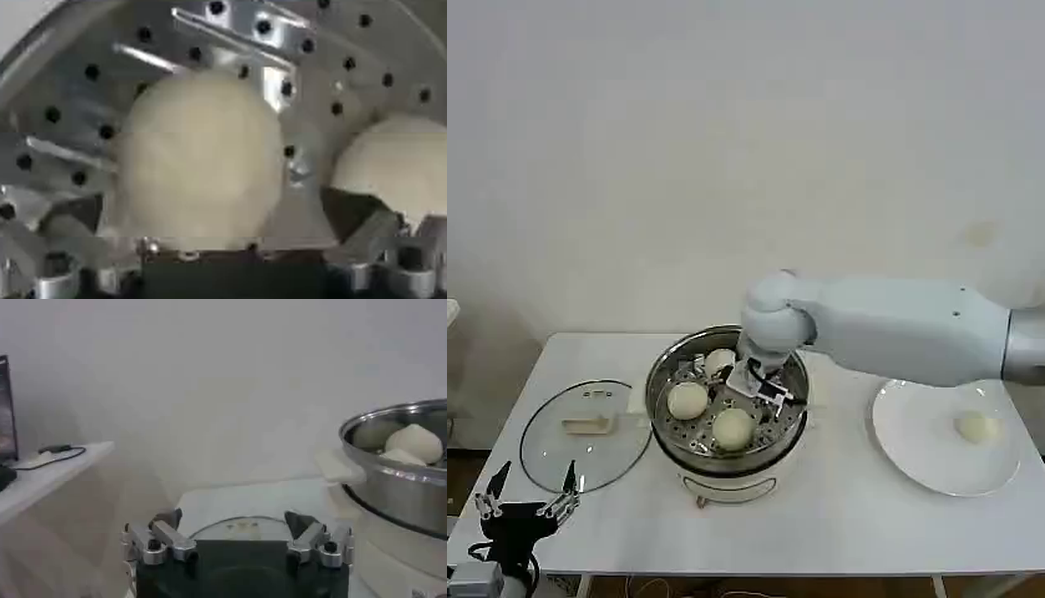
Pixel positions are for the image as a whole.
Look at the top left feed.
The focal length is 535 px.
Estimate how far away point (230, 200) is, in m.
0.201
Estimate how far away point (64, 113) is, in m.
0.228
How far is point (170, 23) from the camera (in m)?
0.236
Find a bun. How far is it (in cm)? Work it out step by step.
Pixel: (198, 162)
Opposite edges: (119, 145), (282, 176)
Span in the image = √((282 − 119)² + (176 − 145)²) = 166 px
Real span ≈ 6.7 cm
Depth = focal length × real span / span in the image = 535 × 6.7 / 166 = 21.6 cm
